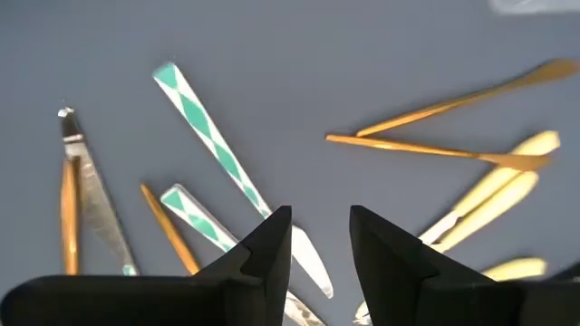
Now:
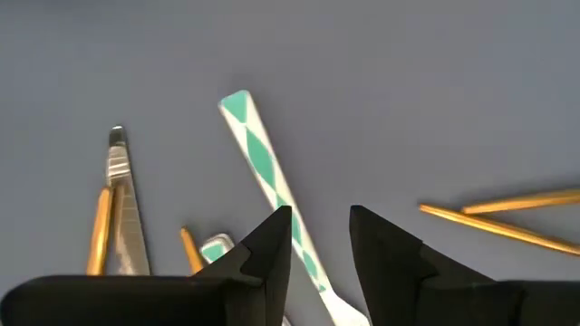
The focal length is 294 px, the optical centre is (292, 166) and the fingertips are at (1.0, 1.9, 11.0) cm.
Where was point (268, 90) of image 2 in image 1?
[191, 58]
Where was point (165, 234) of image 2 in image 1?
[127, 191]
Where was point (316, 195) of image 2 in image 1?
[245, 138]
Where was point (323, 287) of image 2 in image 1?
[265, 211]
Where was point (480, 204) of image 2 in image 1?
[369, 126]
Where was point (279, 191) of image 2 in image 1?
[215, 139]
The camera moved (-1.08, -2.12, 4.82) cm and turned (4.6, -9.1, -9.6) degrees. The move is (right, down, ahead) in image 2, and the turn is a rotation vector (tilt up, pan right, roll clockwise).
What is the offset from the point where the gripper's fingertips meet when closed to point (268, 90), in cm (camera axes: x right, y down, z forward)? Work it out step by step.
In image 1: (191, 58)
Lens distortion: small
Corrected for the turn = (191, 58) rotated by (-4.6, 9.1, 9.6) degrees = (259, 77)
Parallax in y = 77 - 90 = -13 px
Pixels from centre = 77 - 166 = -89 px
Depth = (focal length * move down - pixels from centre * move ahead) / parallax = (294 * (-2.12) - (-89) * 4.82) / (-13) = (-623.28 - (-428.98)) / (-13) = -194.3 / (-13) = 14.9 cm
Right of the camera = (x - centre x) * depth / focal length = (268 - 292) * 14.9 / 294 = -1.2 cm
Down from the camera = (y - centre y) * depth / focal length = (90 - 166) * 14.9 / 294 = -3.9 cm
Offset = (right, down, depth) - fingertips = (-1.2, -3.9, 14.9) - (1.0, 1.9, 11.0) = (-2.2, -5.8, 3.9) cm
Between the fingers? no
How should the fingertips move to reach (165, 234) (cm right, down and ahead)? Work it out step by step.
In image 1: (127, 191)
Lens distortion: small
Corrected for the turn = (127, 191) rotated by (-4.6, 9.1, 9.6) degrees = (179, 190)
Parallax in y = 190 - 234 = -44 px
Pixels from centre = 190 - 166 = 24 px
Depth = (focal length * move down - pixels from centre * move ahead) / parallax = (294 * (-2.12) - 24 * 4.82) / (-44) = (-623.28 - 115.68) / (-44) = -738.96 / (-44) = 16.8 cm
Right of the camera = (x - centre x) * depth / focal length = (165 - 292) * 16.8 / 294 = -7.3 cm
Down from the camera = (y - centre y) * depth / focal length = (234 - 166) * 16.8 / 294 = 3.9 cm
Offset = (right, down, depth) - fingertips = (-7.3, 3.9, 16.8) - (1.0, 1.9, 11.0) = (-8.3, 2.0, 5.8) cm
Between the fingers? no
